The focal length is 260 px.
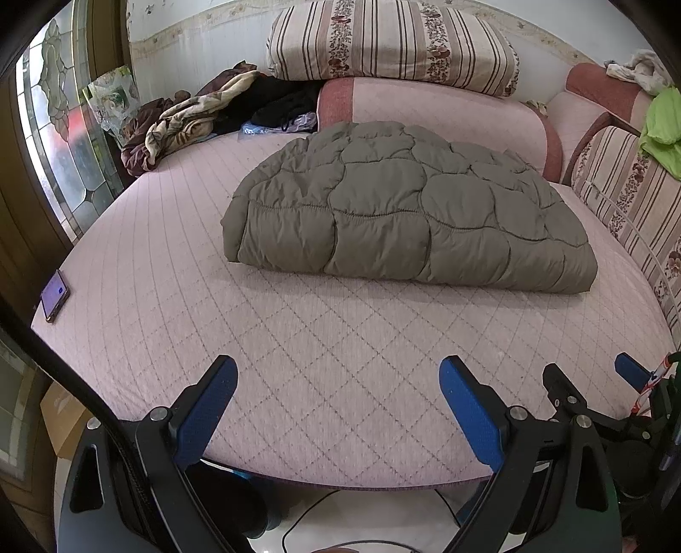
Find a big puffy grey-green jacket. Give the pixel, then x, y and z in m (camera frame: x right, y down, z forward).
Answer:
(404,209), at (0.066, -0.076, 0.251)

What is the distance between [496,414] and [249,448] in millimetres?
204

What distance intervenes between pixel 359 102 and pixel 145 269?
25.64 inches

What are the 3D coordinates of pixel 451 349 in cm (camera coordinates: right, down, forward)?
(11.3, 6.6, 24.1)

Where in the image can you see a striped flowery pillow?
(392,43)

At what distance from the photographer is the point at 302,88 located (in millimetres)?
672

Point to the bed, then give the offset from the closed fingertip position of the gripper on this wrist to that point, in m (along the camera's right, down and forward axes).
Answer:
[298,340], offset (-0.039, 0.020, 0.120)

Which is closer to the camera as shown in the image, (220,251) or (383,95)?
(220,251)

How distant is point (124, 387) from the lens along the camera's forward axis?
199 millimetres

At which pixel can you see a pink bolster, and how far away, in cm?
(426, 111), 57.7 cm

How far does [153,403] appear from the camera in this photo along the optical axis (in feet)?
0.641

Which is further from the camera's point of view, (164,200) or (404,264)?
(164,200)

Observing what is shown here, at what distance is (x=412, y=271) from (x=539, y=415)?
0.702ft

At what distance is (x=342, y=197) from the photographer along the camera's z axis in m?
0.262

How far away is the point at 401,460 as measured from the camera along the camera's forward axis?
0.591ft

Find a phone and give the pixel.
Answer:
(54, 296)

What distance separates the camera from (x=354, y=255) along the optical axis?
261 millimetres

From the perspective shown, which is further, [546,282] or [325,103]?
[325,103]

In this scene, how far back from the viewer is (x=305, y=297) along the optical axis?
0.289m

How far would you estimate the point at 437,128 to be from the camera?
592 mm

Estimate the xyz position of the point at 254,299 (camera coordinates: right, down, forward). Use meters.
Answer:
(-0.095, 0.016, 0.285)

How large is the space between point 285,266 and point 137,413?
0.765 feet
